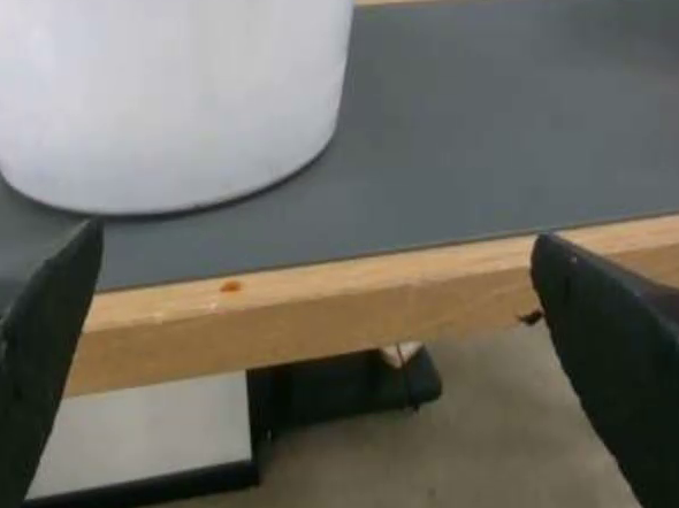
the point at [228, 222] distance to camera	10 inches
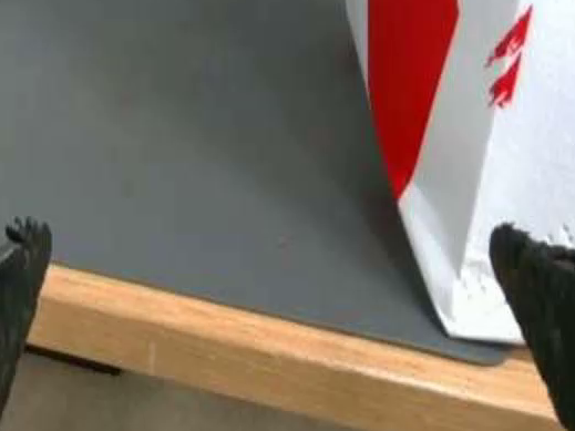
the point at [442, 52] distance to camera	8 inches
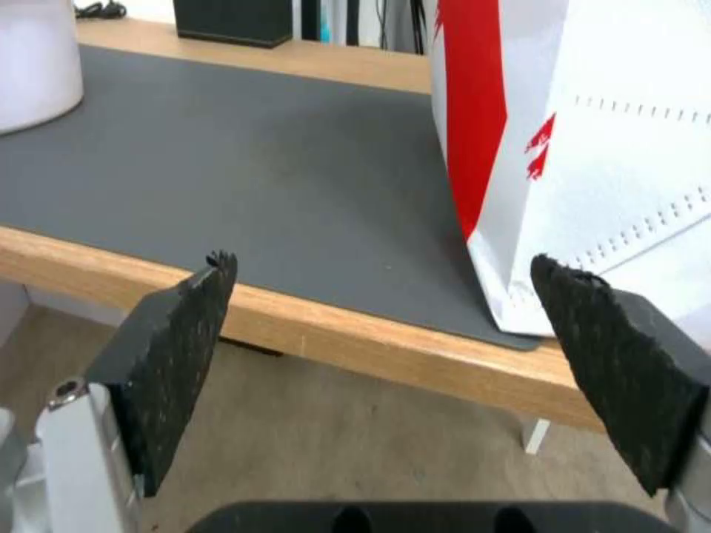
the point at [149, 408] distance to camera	3 inches
